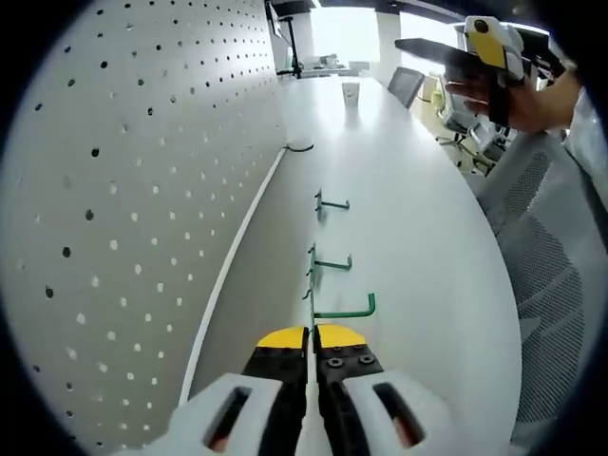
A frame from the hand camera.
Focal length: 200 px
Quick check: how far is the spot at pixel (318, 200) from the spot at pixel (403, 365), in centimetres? Straight line: 20.9 cm.
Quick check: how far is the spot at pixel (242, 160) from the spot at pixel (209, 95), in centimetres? Straight line: 9.9 cm.
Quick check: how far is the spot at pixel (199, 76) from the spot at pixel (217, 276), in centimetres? Straight line: 20.5 cm.
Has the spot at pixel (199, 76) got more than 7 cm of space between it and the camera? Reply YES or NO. YES
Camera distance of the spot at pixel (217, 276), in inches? Estimated at 7.7 in.
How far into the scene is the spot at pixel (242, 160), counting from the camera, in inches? The camera is 9.2 in from the spot at pixel (242, 160).
